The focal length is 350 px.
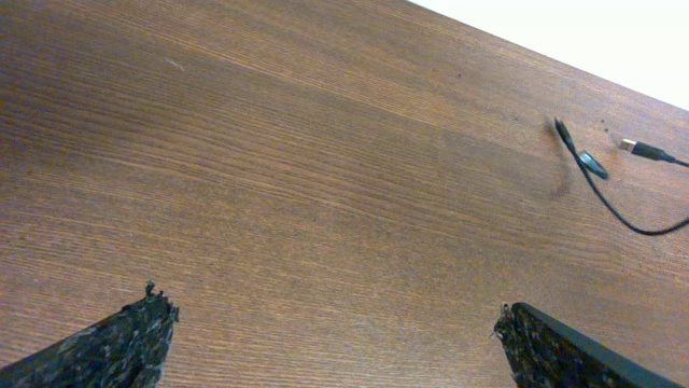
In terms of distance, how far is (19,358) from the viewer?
191 mm

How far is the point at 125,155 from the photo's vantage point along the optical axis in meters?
0.24

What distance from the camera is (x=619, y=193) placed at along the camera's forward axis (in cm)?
38.0

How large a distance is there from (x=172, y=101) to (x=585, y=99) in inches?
17.56

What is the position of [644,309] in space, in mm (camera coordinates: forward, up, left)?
(336, -112, -290)

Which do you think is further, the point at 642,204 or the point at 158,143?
the point at 642,204

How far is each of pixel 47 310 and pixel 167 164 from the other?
11.0 centimetres

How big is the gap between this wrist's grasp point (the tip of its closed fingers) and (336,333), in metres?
0.16

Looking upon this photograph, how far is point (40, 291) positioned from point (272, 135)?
0.579 ft

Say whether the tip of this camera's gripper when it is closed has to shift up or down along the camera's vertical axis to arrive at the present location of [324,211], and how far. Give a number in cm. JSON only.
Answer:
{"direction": "up", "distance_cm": 2.1}

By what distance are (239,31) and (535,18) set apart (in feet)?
1.03

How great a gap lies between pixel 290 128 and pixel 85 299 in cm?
17.8

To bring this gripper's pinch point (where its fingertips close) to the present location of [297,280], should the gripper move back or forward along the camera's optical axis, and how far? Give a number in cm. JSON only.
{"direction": "forward", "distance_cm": 15.3}

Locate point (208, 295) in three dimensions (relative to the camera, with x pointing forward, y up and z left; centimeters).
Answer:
(22.8, -6.6, 9.0)

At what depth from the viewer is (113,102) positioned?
0.819ft

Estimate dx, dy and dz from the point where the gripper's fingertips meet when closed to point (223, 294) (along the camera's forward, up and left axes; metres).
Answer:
(0.135, -0.032, 0.080)

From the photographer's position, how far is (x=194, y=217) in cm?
24.1

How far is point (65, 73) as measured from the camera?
246mm

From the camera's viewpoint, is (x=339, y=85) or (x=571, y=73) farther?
(x=571, y=73)

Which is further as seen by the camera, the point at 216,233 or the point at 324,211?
the point at 324,211

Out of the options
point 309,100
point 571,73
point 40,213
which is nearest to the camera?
point 40,213

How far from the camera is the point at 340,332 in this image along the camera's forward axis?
9.66 inches

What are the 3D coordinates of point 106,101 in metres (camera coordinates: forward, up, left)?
(0.248, 0.067, 0.172)

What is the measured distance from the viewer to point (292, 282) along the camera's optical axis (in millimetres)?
247

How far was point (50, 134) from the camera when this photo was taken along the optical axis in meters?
0.23

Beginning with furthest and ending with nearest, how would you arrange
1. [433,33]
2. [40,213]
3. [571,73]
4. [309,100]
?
[571,73], [433,33], [309,100], [40,213]

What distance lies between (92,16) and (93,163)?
123mm
